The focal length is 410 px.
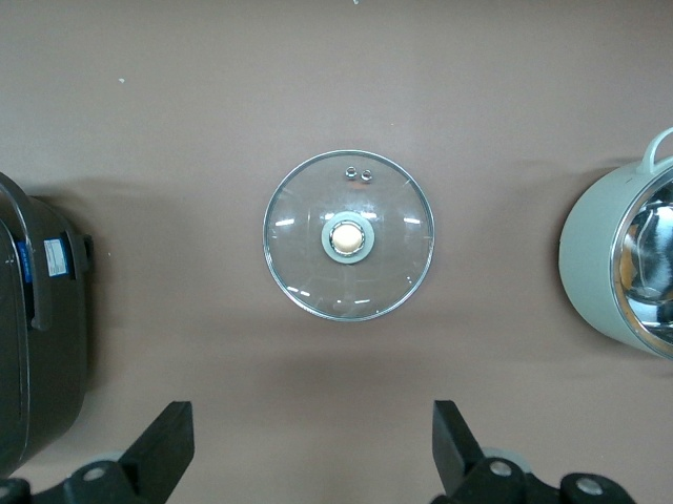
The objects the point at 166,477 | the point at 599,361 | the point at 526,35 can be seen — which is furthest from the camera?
the point at 599,361

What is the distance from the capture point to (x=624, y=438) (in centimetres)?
59.0

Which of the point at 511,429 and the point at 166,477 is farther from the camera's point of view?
the point at 511,429

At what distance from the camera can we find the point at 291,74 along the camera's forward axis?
55.6 cm

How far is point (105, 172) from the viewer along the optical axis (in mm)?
576

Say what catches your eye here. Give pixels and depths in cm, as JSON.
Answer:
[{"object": "lid", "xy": [348, 237], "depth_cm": 53.0}]

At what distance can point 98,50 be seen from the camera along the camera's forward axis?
1.840 ft

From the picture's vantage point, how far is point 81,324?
1.795ft

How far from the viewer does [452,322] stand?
0.582 m

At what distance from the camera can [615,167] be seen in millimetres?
555

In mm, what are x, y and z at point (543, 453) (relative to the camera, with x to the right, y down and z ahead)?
(300, 290, 595)

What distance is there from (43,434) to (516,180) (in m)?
0.693

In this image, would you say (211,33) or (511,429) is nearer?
(211,33)

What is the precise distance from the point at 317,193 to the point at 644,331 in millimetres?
428

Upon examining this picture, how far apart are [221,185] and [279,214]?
92 mm

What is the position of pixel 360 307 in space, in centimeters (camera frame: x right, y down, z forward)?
(2.9, 7.2, 58.3)

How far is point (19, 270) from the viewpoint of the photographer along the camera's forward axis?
44.2 cm

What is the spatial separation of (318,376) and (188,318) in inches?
8.13
